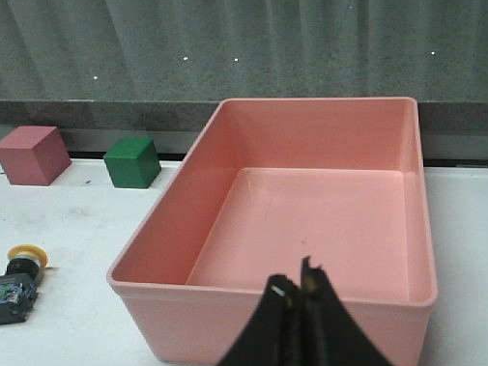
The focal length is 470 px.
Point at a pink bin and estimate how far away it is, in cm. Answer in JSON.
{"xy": [285, 180], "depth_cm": 61.8}
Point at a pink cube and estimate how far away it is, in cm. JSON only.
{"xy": [32, 154], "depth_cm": 63.0}
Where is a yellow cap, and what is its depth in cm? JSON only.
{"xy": [32, 250], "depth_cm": 50.2}
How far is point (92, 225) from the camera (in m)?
0.580
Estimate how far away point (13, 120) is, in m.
0.698
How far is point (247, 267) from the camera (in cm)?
49.1
